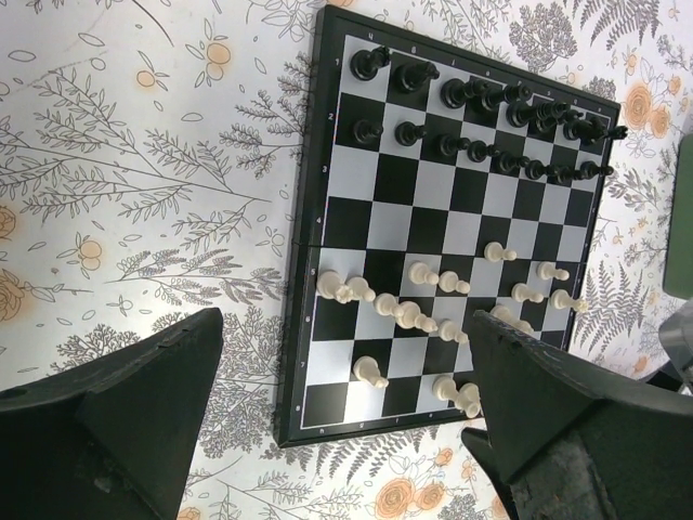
If the photo is revealed on screen with an upward wipe, which of the black pawn @ (407, 132) or the white pawn @ (366, 371) shows up first?

The white pawn

If a divider is placed between the cream-white rook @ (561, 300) and the white pawn @ (366, 371), on which side of it in the image does the cream-white rook end up, right or left?

Right

Would a gripper nudging the cream-white rook straight to the image's vertical midline push it right or left?

Left

